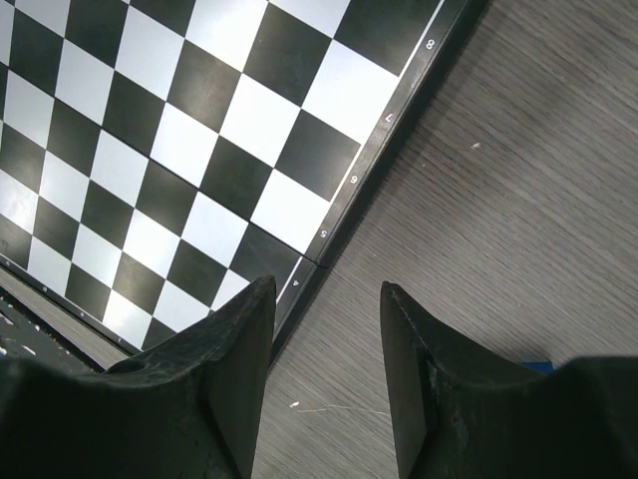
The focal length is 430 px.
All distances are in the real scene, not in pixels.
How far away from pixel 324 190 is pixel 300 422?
168mm

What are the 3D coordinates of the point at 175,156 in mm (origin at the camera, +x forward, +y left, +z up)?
(223, 73, 43)

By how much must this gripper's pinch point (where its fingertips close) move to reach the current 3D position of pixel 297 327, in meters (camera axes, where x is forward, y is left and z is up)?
(0.105, 0.014, -0.035)

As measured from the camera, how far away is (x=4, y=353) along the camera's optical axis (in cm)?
37.0

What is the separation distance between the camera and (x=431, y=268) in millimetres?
217

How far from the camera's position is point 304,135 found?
0.197 meters

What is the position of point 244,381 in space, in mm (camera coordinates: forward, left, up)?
(100, 17, -33)

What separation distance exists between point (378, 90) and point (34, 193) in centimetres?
21.9

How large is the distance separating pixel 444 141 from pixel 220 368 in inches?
5.95

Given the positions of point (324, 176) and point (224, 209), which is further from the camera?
point (224, 209)

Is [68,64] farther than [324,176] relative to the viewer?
Yes

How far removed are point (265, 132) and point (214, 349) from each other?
13.7 cm

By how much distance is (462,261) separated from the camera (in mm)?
210

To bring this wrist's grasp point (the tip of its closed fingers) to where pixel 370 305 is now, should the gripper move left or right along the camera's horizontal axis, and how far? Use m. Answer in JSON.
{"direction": "right", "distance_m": 0.026}

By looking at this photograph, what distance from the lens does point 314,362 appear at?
264mm

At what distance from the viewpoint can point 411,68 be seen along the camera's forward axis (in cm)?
17.2

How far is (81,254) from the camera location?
272mm

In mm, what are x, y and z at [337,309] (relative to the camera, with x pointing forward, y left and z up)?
(245, -11, -40)

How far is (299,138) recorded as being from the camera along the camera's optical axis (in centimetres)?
19.8

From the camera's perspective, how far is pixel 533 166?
7.25 inches

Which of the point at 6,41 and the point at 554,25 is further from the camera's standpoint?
the point at 6,41

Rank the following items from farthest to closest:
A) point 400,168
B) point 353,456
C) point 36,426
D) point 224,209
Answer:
point 353,456, point 224,209, point 400,168, point 36,426

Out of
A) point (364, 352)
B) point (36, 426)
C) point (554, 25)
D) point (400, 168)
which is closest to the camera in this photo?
point (36, 426)

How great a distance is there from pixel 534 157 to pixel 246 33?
13.6 cm

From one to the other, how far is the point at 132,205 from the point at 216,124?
7.5cm

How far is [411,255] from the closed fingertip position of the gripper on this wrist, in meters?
0.082

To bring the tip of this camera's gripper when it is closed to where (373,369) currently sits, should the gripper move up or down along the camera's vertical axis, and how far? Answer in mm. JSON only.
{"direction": "down", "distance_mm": 59}
